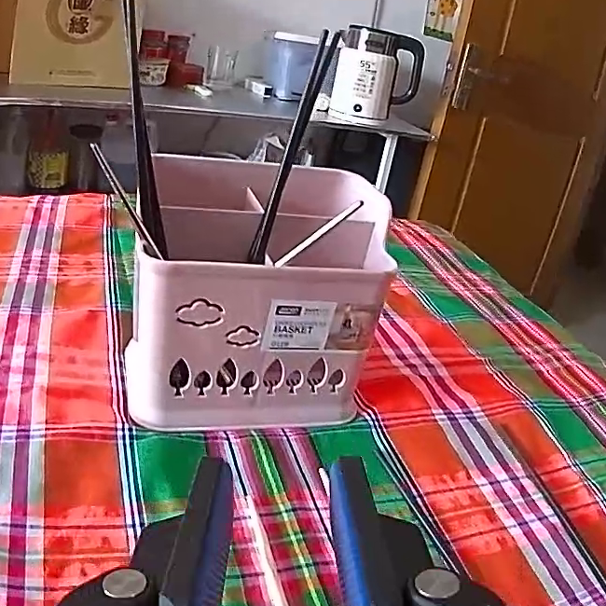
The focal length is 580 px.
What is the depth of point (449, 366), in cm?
44.8
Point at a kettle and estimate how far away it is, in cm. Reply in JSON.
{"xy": [363, 91], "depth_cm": 127.0}
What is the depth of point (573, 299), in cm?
260.6
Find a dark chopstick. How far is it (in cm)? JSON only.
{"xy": [326, 48], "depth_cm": 30.2}
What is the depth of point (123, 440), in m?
0.313
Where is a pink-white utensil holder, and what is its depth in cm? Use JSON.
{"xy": [233, 343], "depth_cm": 31.9}
